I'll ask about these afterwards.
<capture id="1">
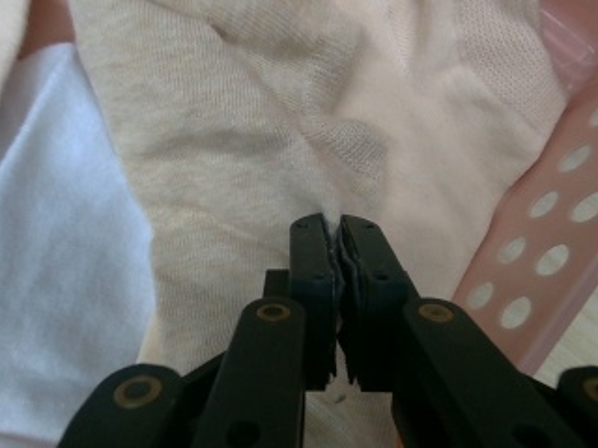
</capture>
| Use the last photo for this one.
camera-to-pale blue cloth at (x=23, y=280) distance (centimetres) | 9.6 |
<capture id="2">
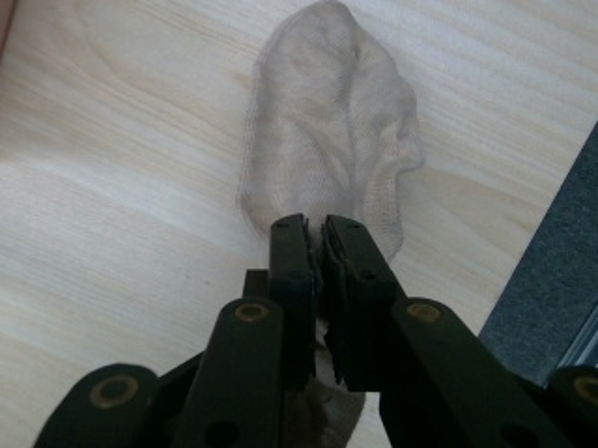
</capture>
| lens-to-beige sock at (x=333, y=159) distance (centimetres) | 14.4 |
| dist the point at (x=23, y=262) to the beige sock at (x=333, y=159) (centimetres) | 14.9 |
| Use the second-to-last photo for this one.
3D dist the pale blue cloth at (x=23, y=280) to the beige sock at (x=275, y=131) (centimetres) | 7.1 |
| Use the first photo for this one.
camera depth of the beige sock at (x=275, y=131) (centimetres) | 10.3 |
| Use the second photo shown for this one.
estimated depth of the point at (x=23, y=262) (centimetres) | 18.0 |
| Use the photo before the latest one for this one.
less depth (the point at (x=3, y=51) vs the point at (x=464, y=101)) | point at (x=3, y=51) |
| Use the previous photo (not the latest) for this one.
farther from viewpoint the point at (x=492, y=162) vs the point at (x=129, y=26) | point at (x=492, y=162) |
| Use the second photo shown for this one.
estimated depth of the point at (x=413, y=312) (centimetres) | 7.5 |
